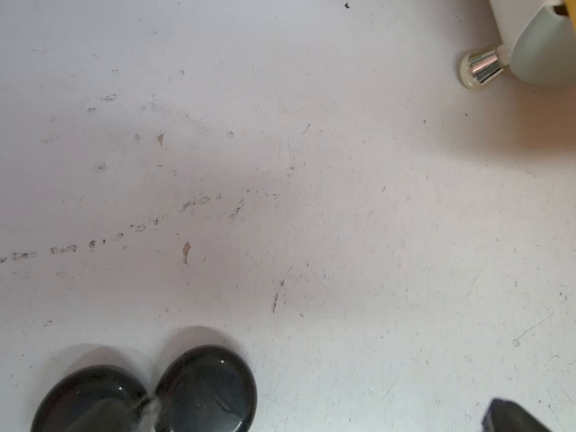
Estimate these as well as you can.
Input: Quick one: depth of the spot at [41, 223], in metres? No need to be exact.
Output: 0.20 metres
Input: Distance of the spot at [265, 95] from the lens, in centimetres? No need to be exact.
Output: 24 centimetres
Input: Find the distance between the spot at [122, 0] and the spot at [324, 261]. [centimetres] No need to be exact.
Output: 19 centimetres
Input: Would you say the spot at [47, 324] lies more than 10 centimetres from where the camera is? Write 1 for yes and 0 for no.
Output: 1
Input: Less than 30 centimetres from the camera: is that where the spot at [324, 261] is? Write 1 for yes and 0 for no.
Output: 1
